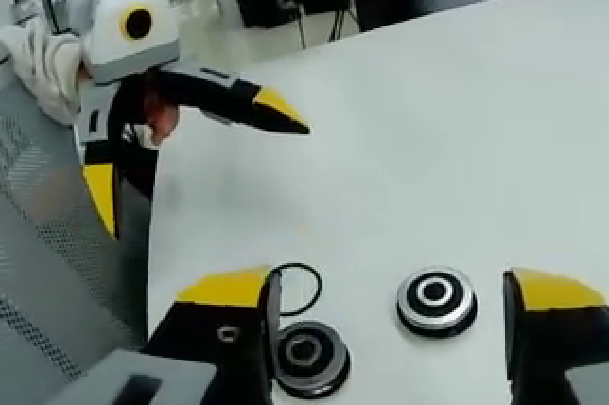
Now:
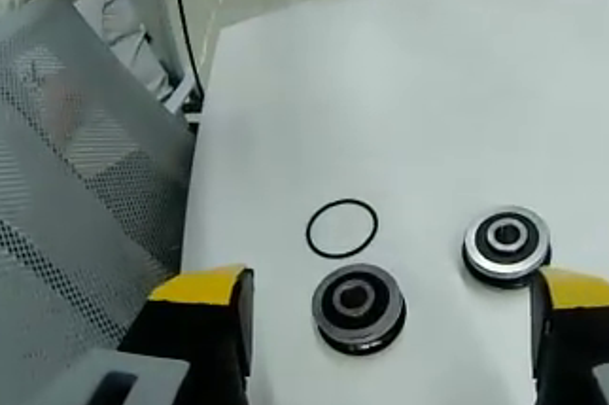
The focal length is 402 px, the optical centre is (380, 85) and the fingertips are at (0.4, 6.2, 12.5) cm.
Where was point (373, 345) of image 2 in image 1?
[323, 389]
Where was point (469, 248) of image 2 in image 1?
[403, 305]
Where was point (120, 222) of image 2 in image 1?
[88, 287]
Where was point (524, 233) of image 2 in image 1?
[450, 289]
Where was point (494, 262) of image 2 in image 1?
[426, 315]
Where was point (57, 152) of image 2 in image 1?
[28, 219]
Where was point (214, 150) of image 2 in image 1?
[170, 215]
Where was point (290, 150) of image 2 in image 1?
[240, 216]
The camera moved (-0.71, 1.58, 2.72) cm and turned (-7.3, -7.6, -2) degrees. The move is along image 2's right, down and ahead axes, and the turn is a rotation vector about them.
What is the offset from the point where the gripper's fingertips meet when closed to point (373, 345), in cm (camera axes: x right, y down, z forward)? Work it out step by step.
Same point in image 1: (323, 389)
Lens distortion: too large to triangulate
Depth ≈ 14.9 cm
Right of the camera ≈ -0.3 cm
Down from the camera ≈ 11.4 cm
Offset = (right, down, depth) − fingertips = (-0.3, 11.4, 14.9) − (0.4, 6.2, 12.5) = (-0.7, 5.2, 2.4) cm
Between the fingers? no
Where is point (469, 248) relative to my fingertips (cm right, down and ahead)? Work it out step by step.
Same point in image 1: (403, 305)
Lens distortion: too large to triangulate
Depth ≈ 17.4 cm
Right of the camera ≈ 4.2 cm
Down from the camera ≈ 7.7 cm
Offset = (right, down, depth) − fingertips = (4.2, 7.7, 17.4) − (0.4, 6.2, 12.5) = (3.8, 1.5, 4.9) cm
Between the fingers? no
